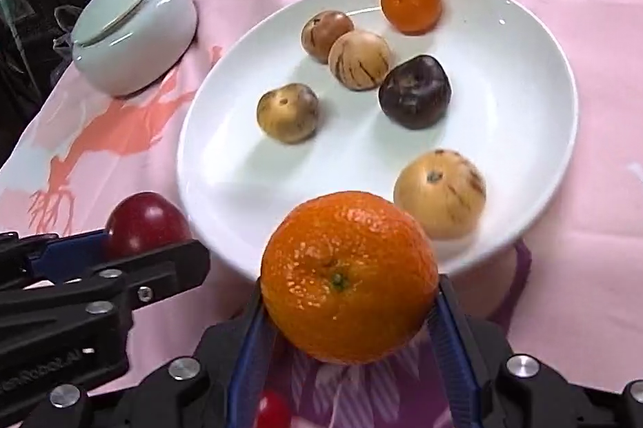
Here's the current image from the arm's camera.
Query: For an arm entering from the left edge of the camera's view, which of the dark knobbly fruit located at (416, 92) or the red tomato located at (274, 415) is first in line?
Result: The red tomato.
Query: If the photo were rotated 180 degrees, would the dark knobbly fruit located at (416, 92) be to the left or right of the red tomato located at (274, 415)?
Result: Left.
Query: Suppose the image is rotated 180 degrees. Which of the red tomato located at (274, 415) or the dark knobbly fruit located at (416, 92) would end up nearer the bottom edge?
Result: The dark knobbly fruit.
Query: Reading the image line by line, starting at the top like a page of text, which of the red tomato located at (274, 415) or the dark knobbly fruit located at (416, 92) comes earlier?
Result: The dark knobbly fruit.
